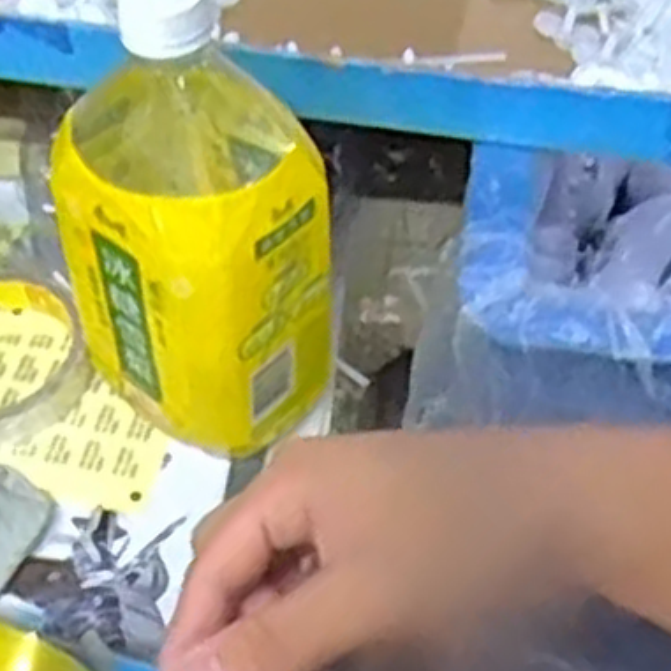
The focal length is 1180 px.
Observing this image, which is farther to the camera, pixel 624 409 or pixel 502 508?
pixel 624 409

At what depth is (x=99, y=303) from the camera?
458mm

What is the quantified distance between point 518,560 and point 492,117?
7.56 inches

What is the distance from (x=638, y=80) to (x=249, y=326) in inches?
7.98

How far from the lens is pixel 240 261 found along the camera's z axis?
40.6cm

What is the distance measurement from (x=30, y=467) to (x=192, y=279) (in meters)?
0.140

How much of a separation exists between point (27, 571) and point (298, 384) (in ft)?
0.424

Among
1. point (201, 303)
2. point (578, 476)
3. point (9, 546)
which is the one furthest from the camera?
point (9, 546)

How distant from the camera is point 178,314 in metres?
0.420

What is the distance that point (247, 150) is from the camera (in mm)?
466

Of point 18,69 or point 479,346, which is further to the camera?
point 18,69

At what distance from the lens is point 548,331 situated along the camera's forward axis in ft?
1.345

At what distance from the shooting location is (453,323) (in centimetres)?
43.4

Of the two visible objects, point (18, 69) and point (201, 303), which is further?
point (18, 69)

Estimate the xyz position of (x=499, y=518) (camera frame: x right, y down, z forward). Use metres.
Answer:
(0.049, 0.054, 0.354)

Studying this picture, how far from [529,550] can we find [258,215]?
0.142 meters

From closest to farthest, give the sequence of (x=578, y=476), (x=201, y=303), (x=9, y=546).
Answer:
1. (x=578, y=476)
2. (x=201, y=303)
3. (x=9, y=546)

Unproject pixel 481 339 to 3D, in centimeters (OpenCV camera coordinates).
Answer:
(5.2, 0.1, 42.3)

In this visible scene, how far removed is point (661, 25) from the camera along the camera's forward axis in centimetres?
52.3

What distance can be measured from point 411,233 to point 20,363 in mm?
202

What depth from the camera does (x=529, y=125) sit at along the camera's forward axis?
1.541ft

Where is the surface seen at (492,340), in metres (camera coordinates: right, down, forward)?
(0.055, 0.002, 0.418)

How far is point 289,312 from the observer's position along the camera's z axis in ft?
1.457
